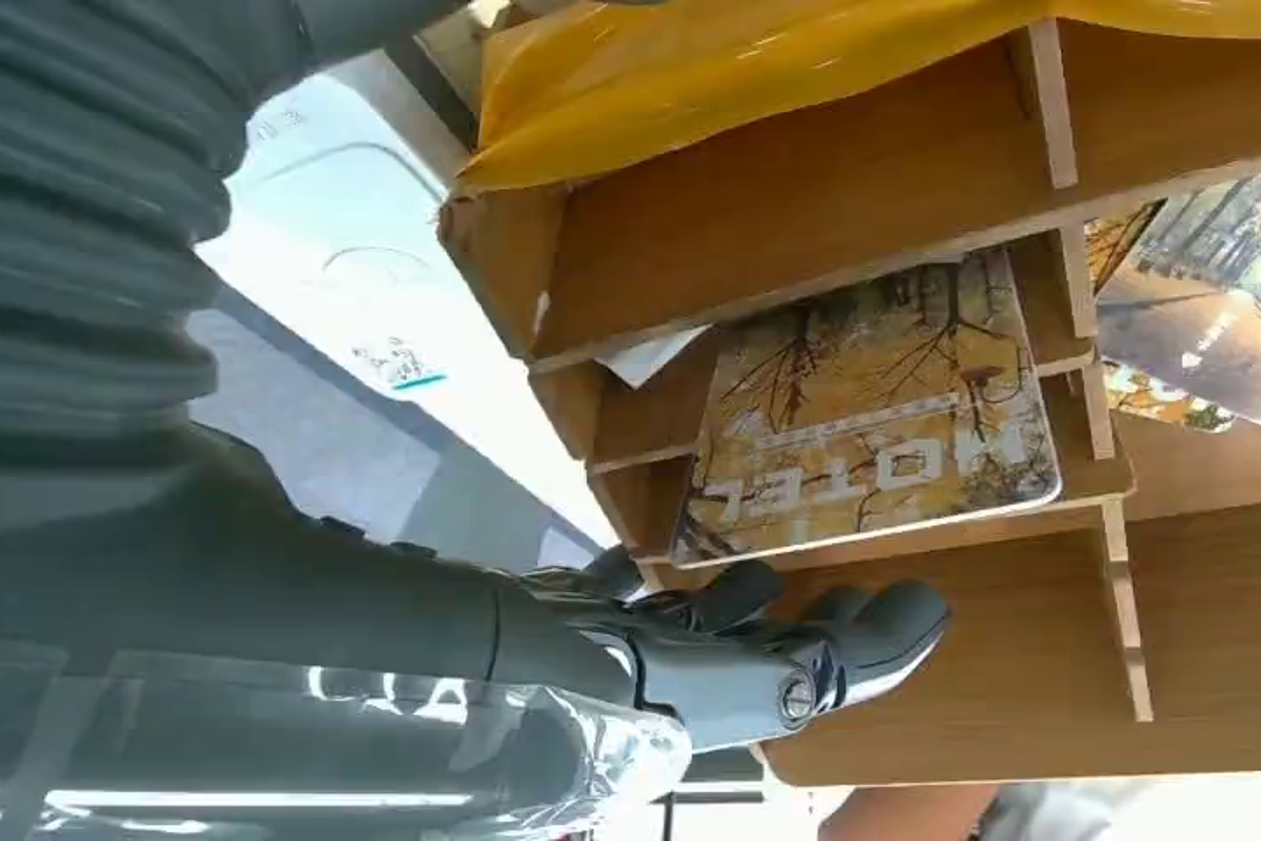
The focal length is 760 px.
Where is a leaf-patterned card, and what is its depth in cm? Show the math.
Location: (876, 428)
Edge pixels: (700, 444), (1032, 372)
Apparent size = sqrt((1032 - 700)^2 + (444 - 372)^2) = 340 px
Physical size: about 5.4 cm
Depth = focal length * physical size / apparent size = 760 * 5.4 / 340 = 12.1 cm
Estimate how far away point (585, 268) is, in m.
0.158
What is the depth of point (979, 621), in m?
0.208
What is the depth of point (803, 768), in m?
0.208
